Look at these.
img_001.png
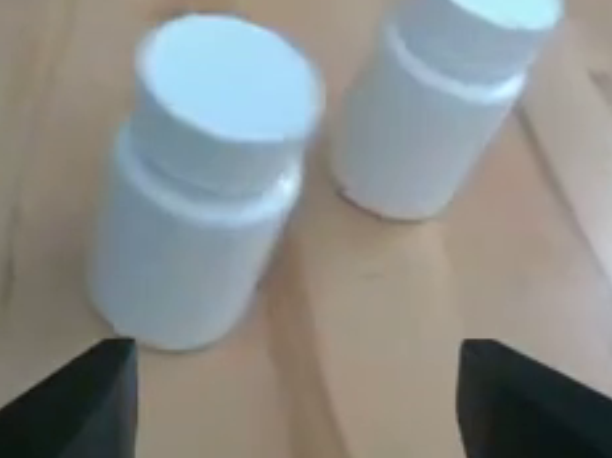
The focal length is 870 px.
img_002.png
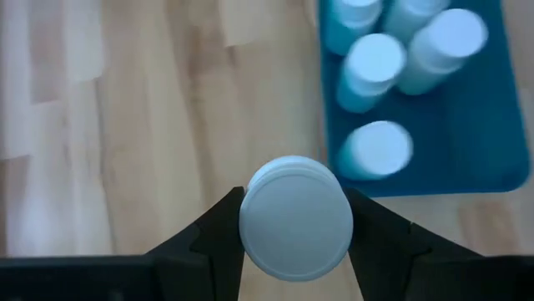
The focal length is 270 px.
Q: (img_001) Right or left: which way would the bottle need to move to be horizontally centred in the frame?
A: Right
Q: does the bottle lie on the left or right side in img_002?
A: Right
